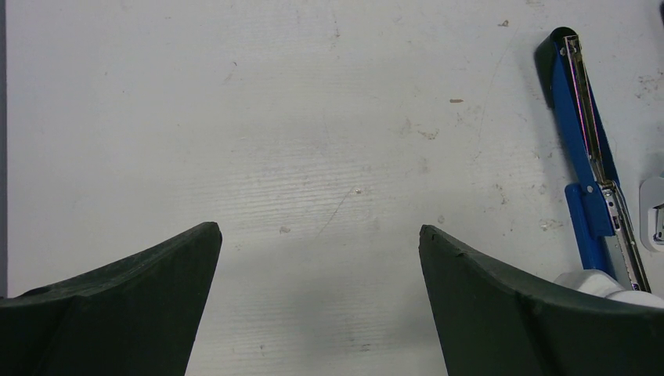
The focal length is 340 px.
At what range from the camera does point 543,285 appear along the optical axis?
0.267 feet

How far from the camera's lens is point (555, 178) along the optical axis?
0.31m

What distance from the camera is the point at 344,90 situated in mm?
306

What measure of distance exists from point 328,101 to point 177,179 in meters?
0.15

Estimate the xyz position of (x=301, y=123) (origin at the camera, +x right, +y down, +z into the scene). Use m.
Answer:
(-0.026, -0.061, 0.301)

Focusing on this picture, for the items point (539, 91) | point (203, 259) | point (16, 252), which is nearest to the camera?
point (203, 259)

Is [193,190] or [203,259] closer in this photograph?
[203,259]

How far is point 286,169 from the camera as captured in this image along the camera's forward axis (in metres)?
0.30

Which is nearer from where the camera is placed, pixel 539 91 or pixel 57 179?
pixel 57 179

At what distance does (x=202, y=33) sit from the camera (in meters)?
0.30

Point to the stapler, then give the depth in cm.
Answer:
(584, 135), 28.6 cm

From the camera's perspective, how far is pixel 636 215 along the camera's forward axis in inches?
12.19

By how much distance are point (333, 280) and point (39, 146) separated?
27.7 centimetres

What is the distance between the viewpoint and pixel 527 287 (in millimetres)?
78

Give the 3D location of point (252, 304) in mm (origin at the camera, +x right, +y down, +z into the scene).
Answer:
(-65, 94, 284)

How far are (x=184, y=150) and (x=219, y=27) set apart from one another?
11.7 centimetres

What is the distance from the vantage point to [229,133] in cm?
29.7

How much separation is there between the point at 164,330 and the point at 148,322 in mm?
11
